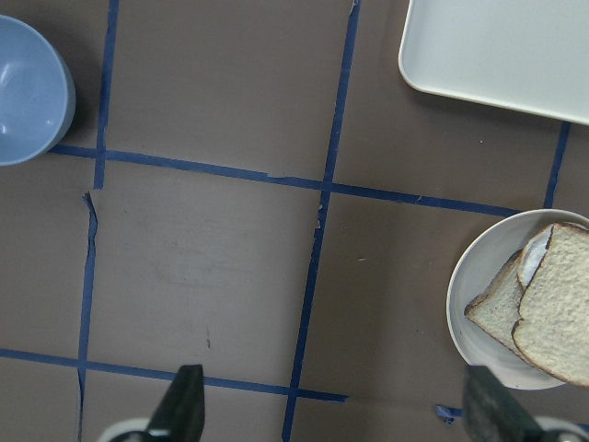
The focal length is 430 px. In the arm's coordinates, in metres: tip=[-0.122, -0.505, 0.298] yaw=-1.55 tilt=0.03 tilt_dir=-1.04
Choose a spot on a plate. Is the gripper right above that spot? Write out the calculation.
Plate: at (503, 238)
Spot straight below the gripper: (304, 247)
Error right in the picture ≈ 0.215 m
Error up in the picture ≈ 0.006 m
Picture right, in the arm's axes = (cos(yaw), sin(yaw)) = (cos(-1.55), sin(-1.55)) = (0.021, -1.000)
Picture up, in the arm's axes = (-sin(yaw), cos(yaw)) = (1.000, 0.021)
Move = error right · picture right + error up · picture up = 0.215 · (0.021, -1.000) + 0.006 · (1.000, 0.021) = (0.011, -0.215) m
Goal = tip + move = (-0.122, -0.505) + (0.011, -0.215) = (-0.111, -0.720) m
Length of the move = √(0.011² + (-0.215)²) = 0.215 m
Lined up (within 0.02 m)? 0.215 ≥ 0.02, so no
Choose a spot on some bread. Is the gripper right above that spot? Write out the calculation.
Bread: at (550, 331)
Spot straight below the gripper: (304, 247)
Error right in the picture ≈ 0.263 m
Error up in the picture ≈ -0.095 m
Picture right, in the arm's axes = (cos(yaw), sin(yaw)) = (cos(-1.55), sin(-1.55)) = (0.021, -1.000)
Picture up, in the arm's axes = (-sin(yaw), cos(yaw)) = (1.000, 0.021)
Move = error right · picture right + error up · picture up = 0.263 · (0.021, -1.000) + (-0.095) · (1.000, 0.021) = (-0.089, -0.265) m
Goal = tip + move = (-0.122, -0.505) + (-0.089, -0.265) = (-0.211, -0.770) m
Length of the move = √((-0.089)² + (-0.265)²) = 0.280 m
Lined up (within 0.02 m)? 0.280 ≥ 0.02, so no
